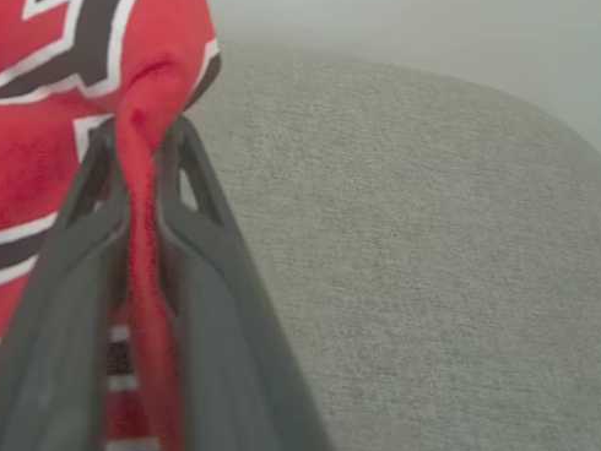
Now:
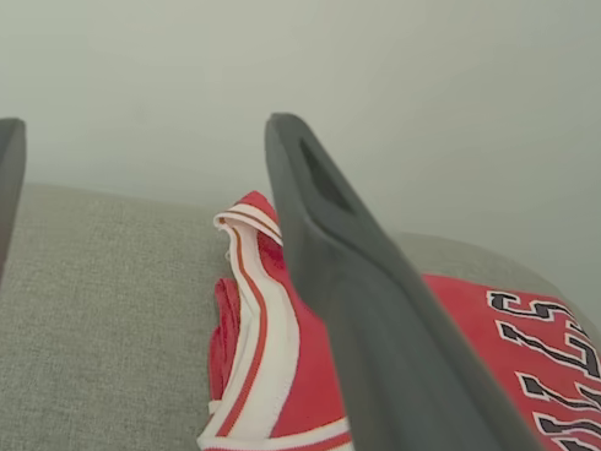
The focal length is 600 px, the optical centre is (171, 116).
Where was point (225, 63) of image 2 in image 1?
out of view
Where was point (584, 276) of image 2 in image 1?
out of view
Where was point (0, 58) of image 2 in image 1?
out of view
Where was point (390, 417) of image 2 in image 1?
on the gripper
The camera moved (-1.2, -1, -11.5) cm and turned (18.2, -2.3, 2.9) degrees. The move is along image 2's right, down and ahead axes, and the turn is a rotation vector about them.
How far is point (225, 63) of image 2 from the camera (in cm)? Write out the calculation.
In image 1: out of view, so can't triangulate
Depth ≈ 50.0 cm
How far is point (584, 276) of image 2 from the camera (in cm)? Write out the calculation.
In image 1: out of view, so can't triangulate
Depth ≈ 57.3 cm
